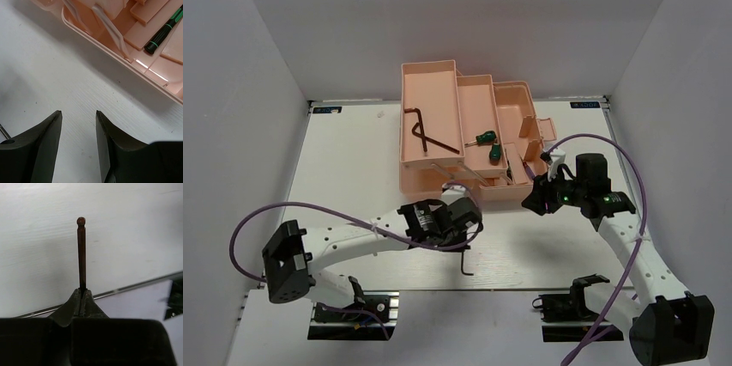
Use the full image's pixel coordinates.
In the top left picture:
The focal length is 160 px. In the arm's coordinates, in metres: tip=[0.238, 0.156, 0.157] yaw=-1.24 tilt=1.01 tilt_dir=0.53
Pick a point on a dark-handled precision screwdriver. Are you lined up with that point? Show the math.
Dark-handled precision screwdriver: at (166, 27)
Going straight down, the gripper lands at: (104, 113)
Error right in the image ≈ 0.106 m
Error up in the image ≈ 0.141 m
Image right, in the arm's axes = (cos(yaw), sin(yaw)) = (cos(-1.24), sin(-1.24)) = (0.325, -0.946)
Image up, in the arm's axes = (-sin(yaw), cos(yaw)) = (0.946, 0.325)
Move = error right × image right + error up × image up = 0.106 × (0.325, -0.946) + 0.141 × (0.946, 0.325) = (0.168, -0.054) m
New position = tip + move = (0.238, 0.156) + (0.168, -0.054) = (0.406, 0.102) m
Length of the move = √(0.168² + (-0.054)²) = 0.176 m
Lined up (within 0.02 m)? 0.176 ≥ 0.02, so no
